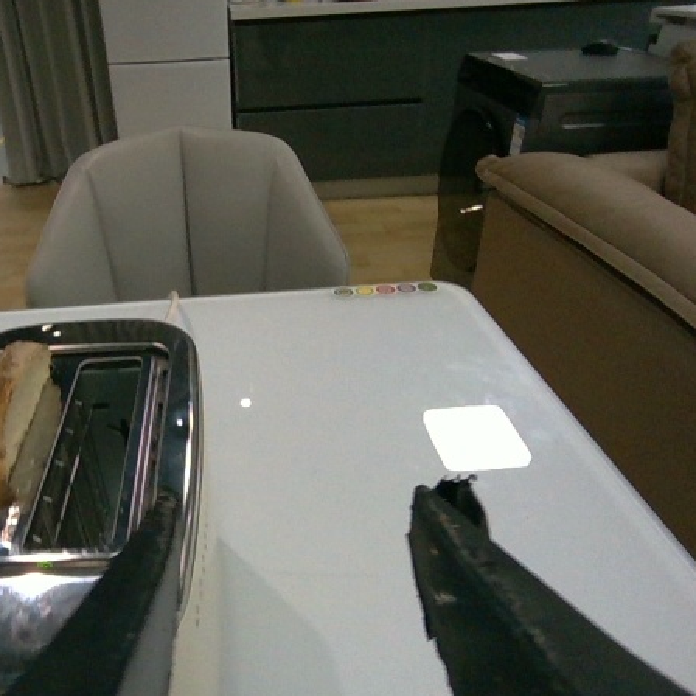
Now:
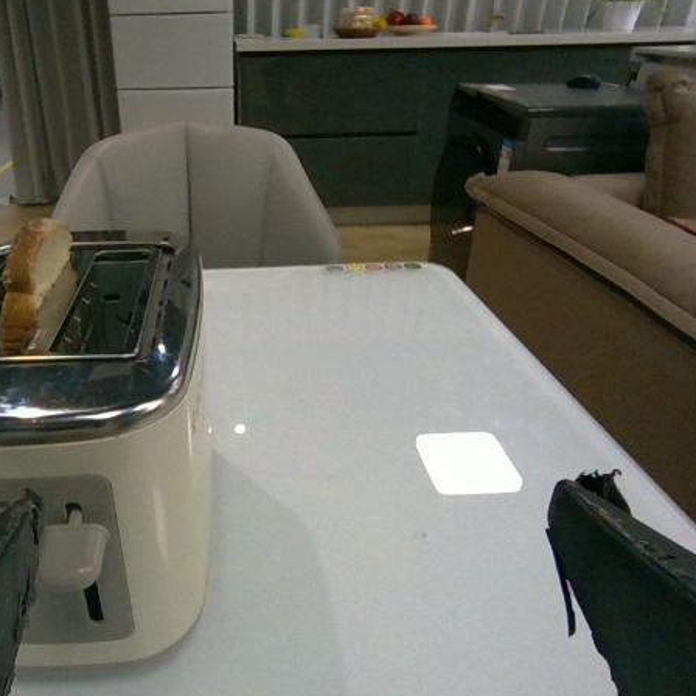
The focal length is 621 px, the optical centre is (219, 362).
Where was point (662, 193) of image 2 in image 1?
[686, 174]
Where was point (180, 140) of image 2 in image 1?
[175, 148]
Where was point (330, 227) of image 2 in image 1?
[336, 240]
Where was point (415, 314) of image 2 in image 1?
[431, 350]
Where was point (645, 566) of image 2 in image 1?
on the gripper
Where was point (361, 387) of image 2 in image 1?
[376, 449]
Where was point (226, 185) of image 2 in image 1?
[224, 195]
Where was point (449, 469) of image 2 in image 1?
hidden
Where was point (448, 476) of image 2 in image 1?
hidden
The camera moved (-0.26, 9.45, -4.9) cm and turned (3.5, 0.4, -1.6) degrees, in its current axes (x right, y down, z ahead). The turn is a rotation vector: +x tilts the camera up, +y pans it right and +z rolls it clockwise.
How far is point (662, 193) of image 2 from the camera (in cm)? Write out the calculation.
In image 1: (686, 174)
Lens distortion: small
With the camera's turn undone = (686, 174) rotated by (-3.5, -0.4, 1.6) degrees = (676, 228)
Parallax in y = 228 - 193 = 35 px
Pixels from centre = 228 - 362 = -134 px
Depth = (focal length * move down - pixels from centre * move ahead) / parallax = (621 * 9.45 - (-134) * (-4.9)) / 35 = (5868.45 - 656.6) / 35 = 5211.85 / 35 = 148.9 cm
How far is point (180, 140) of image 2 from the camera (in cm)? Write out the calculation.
In image 1: (175, 148)
Lens distortion: small
With the camera's turn undone = (175, 148) rotated by (-3.5, -0.4, 1.6) degrees = (177, 188)
Parallax in y = 188 - 140 = 48 px
Pixels from centre = 188 - 362 = -174 px
Depth = (focal length * move down - pixels from centre * move ahead) / parallax = (621 * 9.45 - (-174) * (-4.9)) / 48 = (5868.45 - 852.6) / 48 = 5015.85 / 48 = 104.5 cm
